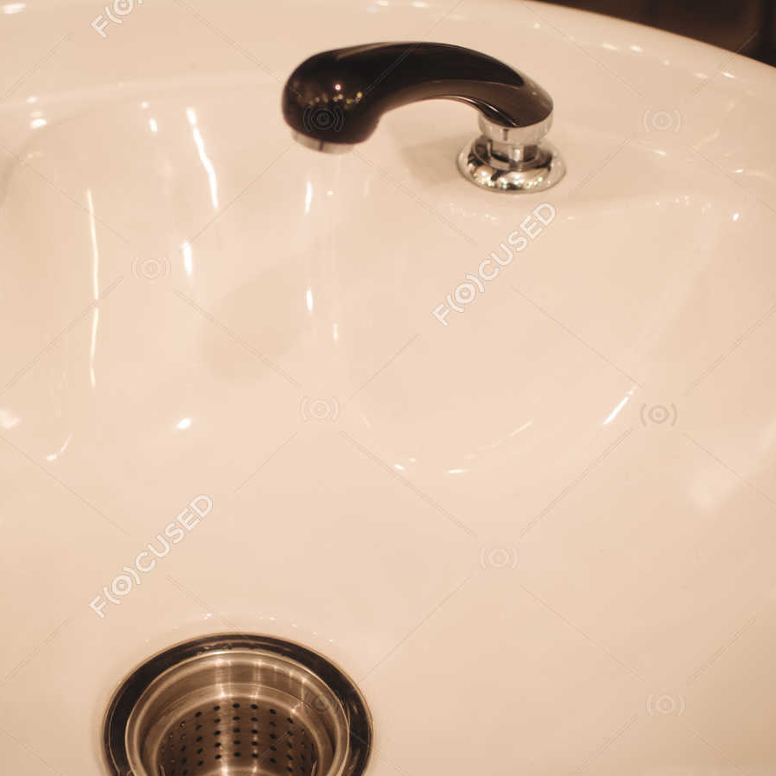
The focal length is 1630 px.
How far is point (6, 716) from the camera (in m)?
0.532
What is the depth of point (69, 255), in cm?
59.8
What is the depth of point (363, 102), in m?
0.511
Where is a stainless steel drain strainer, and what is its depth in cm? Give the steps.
Pixel: (235, 737)
Edges: (104, 737), (367, 737)
Size in pixels = 367 - 104 = 263 px
Actual size ≈ 8.8 cm
Distance = focal length · actual size / size in pixels = 1630 · 8.8 / 263 = 54.5 cm
